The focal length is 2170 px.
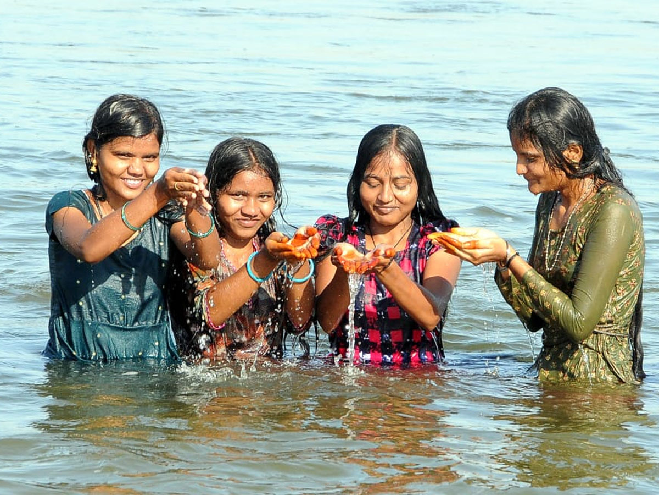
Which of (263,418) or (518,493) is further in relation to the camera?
(263,418)

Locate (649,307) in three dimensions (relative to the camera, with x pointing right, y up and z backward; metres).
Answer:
(2.22, -0.41, -15.02)

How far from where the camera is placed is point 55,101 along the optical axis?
93.4ft

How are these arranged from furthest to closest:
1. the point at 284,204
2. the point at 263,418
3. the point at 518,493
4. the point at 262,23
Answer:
the point at 262,23, the point at 284,204, the point at 263,418, the point at 518,493

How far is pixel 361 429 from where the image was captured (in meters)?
9.47

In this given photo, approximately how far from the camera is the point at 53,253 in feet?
35.0

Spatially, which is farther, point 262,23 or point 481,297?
point 262,23

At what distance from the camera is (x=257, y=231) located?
1099 cm

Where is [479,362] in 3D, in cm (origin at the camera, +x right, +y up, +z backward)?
(84, -65, -1222)

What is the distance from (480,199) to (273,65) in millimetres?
16184

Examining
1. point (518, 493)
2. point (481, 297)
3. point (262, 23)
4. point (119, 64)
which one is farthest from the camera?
point (262, 23)

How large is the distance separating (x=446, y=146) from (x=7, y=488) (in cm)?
1694

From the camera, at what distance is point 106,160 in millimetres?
10227

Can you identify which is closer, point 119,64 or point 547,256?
point 547,256

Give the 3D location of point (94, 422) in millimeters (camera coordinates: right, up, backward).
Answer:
(-1024, -763, -9469)

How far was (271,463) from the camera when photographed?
28.2 ft

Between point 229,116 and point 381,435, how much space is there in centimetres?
1834

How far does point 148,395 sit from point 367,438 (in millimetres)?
1431

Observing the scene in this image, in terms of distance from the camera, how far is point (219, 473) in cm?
841

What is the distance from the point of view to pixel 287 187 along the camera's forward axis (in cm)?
2055

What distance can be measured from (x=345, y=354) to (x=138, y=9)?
40.7 m

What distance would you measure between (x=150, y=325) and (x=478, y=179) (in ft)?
36.3

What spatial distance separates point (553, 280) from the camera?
1007 cm
